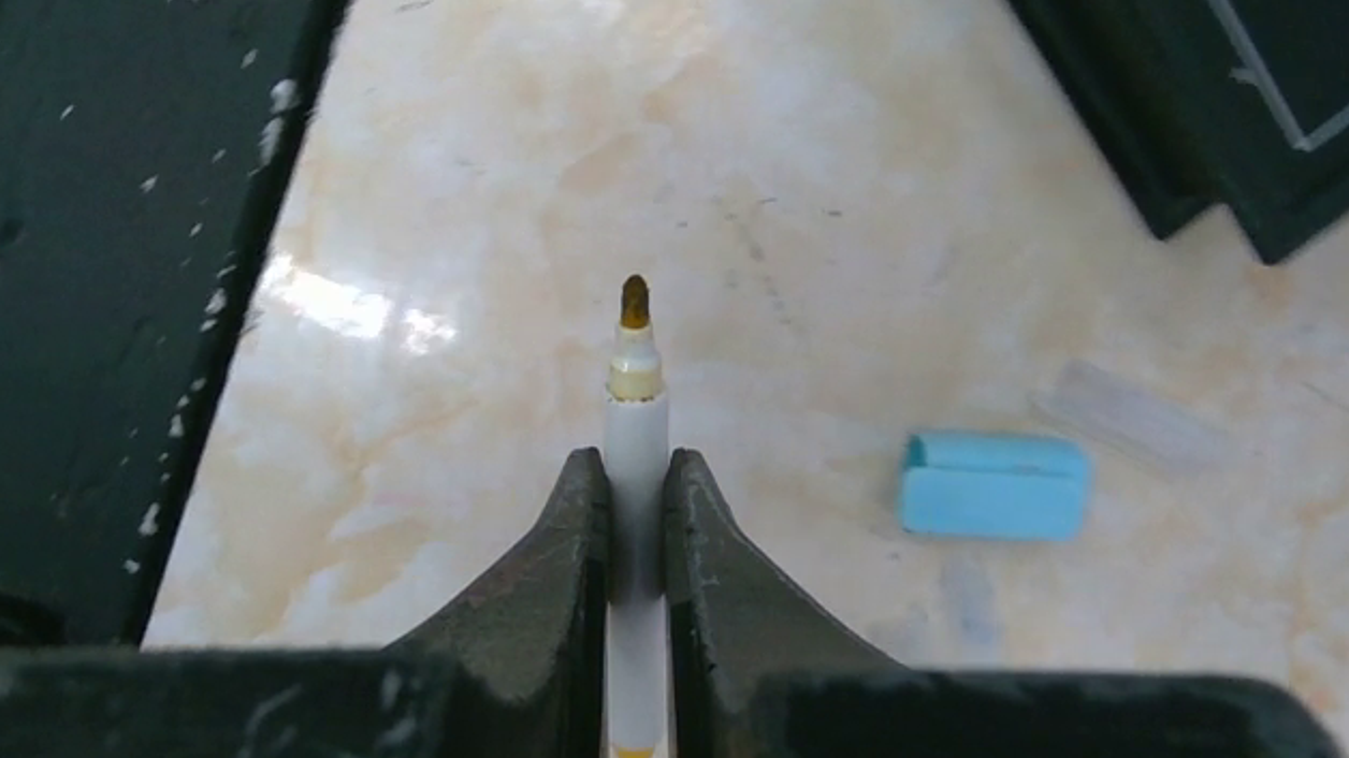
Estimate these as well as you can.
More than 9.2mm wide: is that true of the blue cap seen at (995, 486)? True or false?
true
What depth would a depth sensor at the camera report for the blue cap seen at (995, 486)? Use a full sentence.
As far as I can tell, the blue cap seen at (995, 486) is 200mm from the camera.
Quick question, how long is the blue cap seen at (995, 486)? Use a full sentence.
The physical length of the blue cap seen at (995, 486) comes to roughly 42mm.
